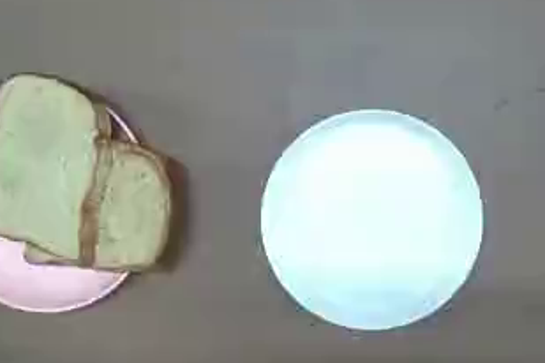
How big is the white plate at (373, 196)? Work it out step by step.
Physical span ≈ 18.5 cm
Edges: (261, 219), (482, 219)
Apparent span = 482 - 261 = 221 px
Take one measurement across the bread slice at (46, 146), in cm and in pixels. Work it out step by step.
Physical span ≈ 14.0 cm
Edges: (32, 244), (56, 80)
Apparent span = √((56 - 32)² + (244 - 80)²) = 166 px
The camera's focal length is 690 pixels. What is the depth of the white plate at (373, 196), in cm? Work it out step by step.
Distance from the camera = focal length · physical span / apparent span = 690 · 18.5 / 221 = 57.8 cm
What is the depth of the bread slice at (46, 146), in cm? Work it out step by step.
Distance from the camera = focal length · physical span / apparent span = 690 · 14.0 / 166 = 58.2 cm
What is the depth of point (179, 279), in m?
0.608
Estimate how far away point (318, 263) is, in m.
0.584
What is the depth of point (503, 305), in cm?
58.9
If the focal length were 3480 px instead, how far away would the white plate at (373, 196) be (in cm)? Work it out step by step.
Distance from the camera = focal length · physical span / apparent span = 3480 · 18.5 / 221 = 291.3 cm
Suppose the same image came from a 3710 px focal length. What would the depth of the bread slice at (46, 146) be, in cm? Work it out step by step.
Distance from the camera = focal length · physical span / apparent span = 3710 · 14.0 / 166 = 312.9 cm
